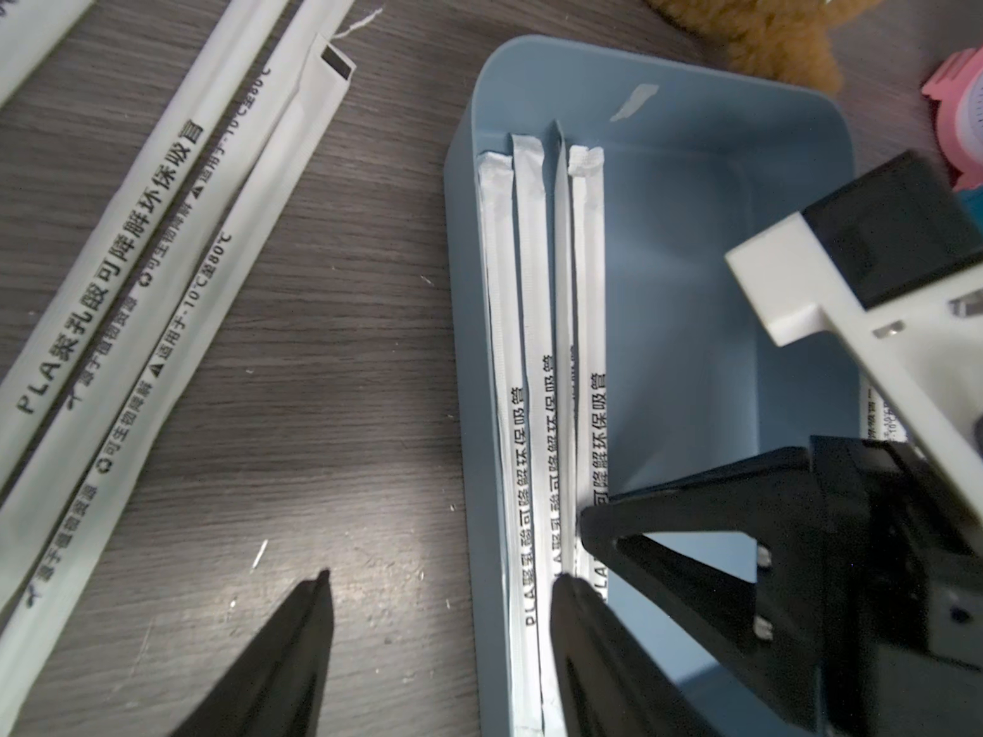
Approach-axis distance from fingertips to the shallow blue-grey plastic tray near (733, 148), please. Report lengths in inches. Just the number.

6.3

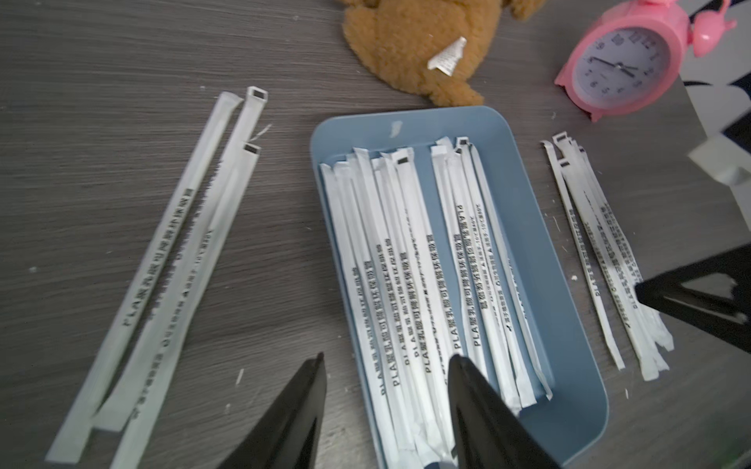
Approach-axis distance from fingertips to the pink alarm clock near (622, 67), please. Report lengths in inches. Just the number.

11.5

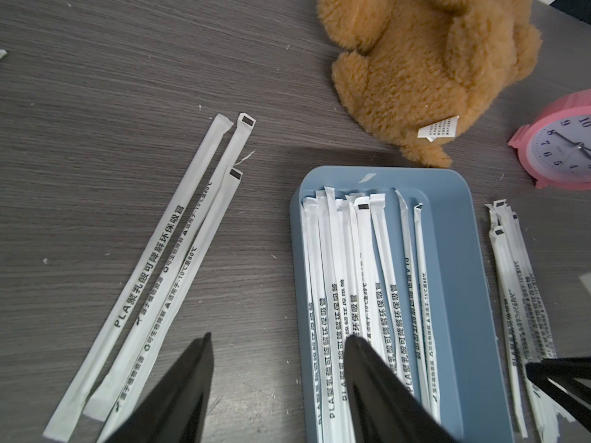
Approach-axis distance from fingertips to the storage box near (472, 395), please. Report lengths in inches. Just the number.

2.8

